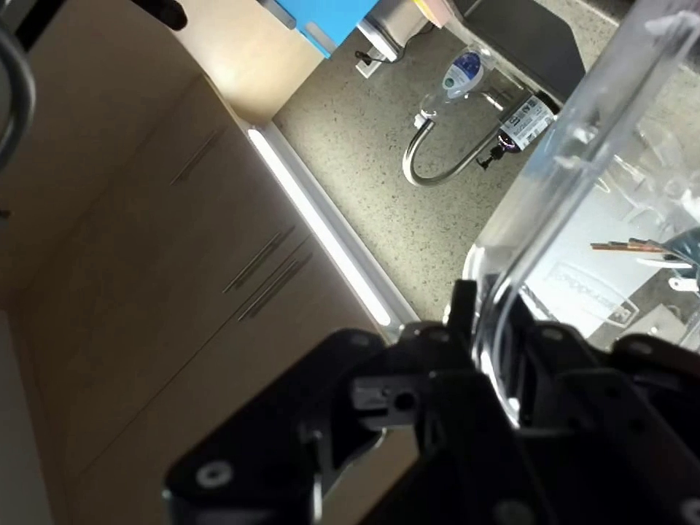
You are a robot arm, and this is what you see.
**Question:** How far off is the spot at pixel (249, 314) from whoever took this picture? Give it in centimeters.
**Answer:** 128.0 cm

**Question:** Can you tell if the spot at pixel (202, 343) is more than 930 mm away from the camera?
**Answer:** yes

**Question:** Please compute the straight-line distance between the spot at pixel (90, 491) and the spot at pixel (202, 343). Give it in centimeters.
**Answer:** 52.5 cm

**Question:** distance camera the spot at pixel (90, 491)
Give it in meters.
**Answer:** 1.459 m

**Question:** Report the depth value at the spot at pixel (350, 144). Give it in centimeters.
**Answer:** 161.8 cm

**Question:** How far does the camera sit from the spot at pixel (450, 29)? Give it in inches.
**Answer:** 57.7 in

